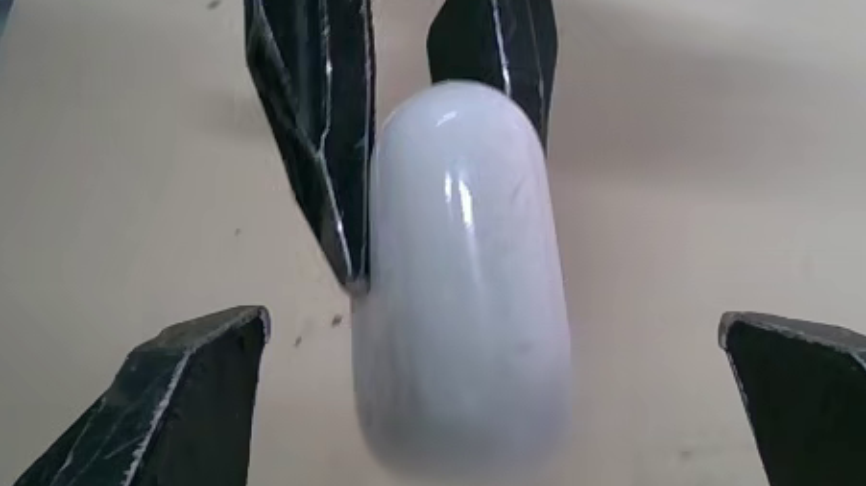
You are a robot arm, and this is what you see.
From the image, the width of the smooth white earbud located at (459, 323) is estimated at 2.4 cm.
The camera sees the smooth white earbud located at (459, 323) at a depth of 8.9 cm.
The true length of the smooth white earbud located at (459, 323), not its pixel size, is 4.9 cm.
